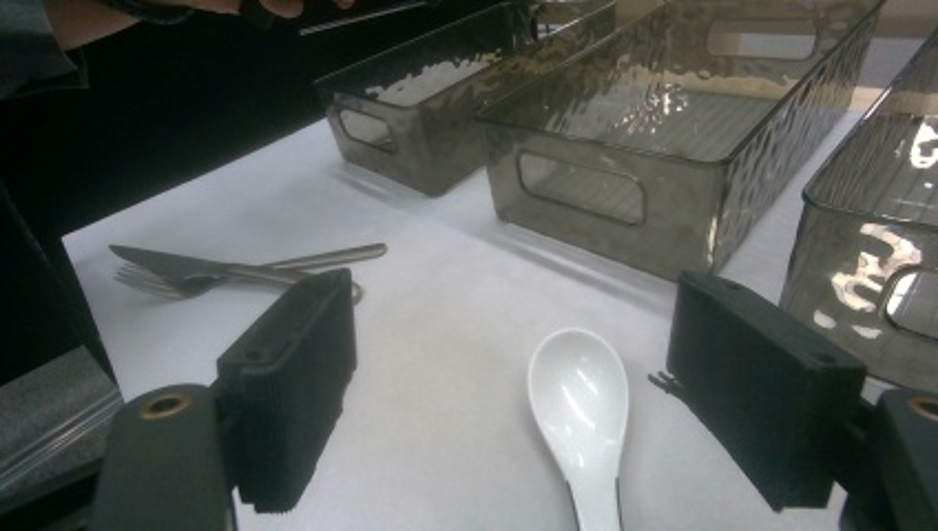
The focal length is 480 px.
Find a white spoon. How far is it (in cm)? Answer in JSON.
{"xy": [578, 381], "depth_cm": 21.7}
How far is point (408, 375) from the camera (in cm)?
25.0
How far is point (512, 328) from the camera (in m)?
0.261
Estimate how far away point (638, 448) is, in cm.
19.7
